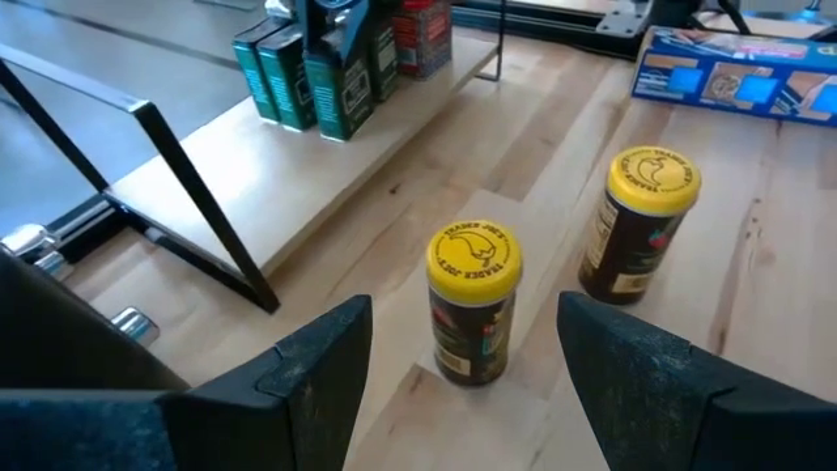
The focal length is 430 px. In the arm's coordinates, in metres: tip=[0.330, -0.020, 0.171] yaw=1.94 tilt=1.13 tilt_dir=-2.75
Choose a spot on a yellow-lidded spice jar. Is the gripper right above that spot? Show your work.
Yellow-lidded spice jar: at (475, 259)
Where the gripper would land: below the image
Gap right in the image ≈ 0.013 m
Gap up in the image ≈ 0.074 m
Image right, in the arm's axes = (cos(yaw), sin(yaw)) = (cos(1.94), sin(1.94)) = (-0.361, 0.933)
Image up, in the arm's axes = (-sin(yaw), cos(yaw)) = (-0.933, -0.361)
Move = gap right · image right + gap up · image up = 0.013 · (-0.361, 0.933) + 0.074 · (-0.933, -0.361) = (-0.074, -0.015) m
Goal = tip + move = (0.330, -0.020) + (-0.074, -0.015) = (0.256, -0.035) m
Distance to move = √((-0.074)² + (-0.015)²) = 0.076 m
Lined up (within 0.02 m)? 0.076 ≥ 0.02, so no
